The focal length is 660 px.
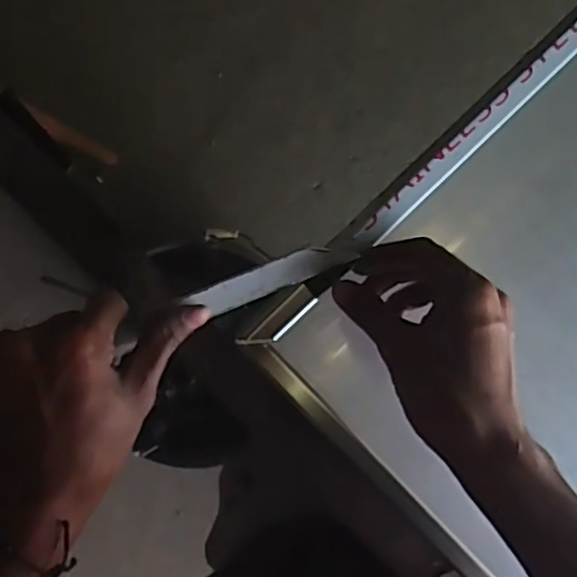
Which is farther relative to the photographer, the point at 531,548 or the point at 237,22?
the point at 237,22

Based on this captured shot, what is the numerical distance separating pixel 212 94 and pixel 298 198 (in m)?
0.252

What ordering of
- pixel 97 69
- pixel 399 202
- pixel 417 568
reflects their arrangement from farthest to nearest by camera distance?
pixel 97 69 → pixel 417 568 → pixel 399 202

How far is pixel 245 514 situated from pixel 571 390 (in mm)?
343

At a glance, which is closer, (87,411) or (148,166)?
(87,411)

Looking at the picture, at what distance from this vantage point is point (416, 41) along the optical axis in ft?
4.031

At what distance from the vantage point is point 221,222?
1.269 meters

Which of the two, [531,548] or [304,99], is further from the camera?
[304,99]

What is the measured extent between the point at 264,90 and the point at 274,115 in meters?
0.048

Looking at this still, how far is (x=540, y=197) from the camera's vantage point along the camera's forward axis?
1.593 ft

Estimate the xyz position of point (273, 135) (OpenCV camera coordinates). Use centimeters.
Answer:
(-2.9, -28.9, 123.6)

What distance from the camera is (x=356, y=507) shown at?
520 millimetres

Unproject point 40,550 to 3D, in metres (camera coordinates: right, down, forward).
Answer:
(-0.117, 0.124, 0.310)

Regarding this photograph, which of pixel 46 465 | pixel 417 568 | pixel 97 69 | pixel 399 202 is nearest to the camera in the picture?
pixel 46 465

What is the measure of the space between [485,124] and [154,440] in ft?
2.084

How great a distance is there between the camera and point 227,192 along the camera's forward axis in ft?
4.143

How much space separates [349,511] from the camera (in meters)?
0.521

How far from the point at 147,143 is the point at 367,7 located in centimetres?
47.5

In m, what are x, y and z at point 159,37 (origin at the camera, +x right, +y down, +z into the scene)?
(-0.233, -0.455, 1.183)

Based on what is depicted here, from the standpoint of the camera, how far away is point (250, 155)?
1247mm

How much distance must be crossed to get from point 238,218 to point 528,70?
889mm

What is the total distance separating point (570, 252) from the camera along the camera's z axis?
483mm

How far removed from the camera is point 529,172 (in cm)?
48.5
